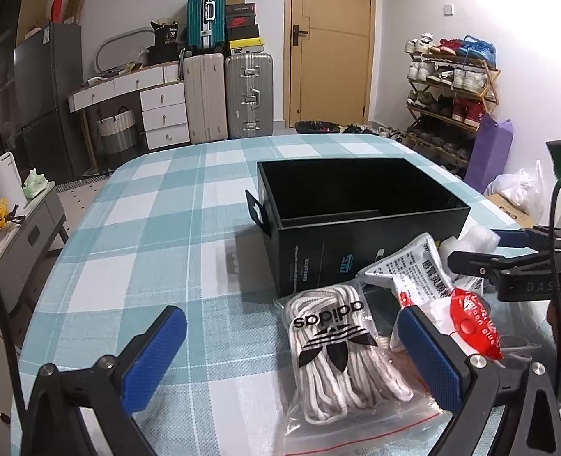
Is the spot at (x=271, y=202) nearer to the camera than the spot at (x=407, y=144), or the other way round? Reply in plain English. The spot at (x=271, y=202), I think.
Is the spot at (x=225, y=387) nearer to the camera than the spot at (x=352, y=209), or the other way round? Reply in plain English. The spot at (x=225, y=387), I think.
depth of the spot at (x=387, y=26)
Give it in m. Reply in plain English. It's roughly 1.73 m from the lens.
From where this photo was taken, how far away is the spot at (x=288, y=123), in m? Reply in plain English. That's 2.36 m.
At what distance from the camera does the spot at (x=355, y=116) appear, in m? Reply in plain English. It's roughly 2.44 m from the lens.
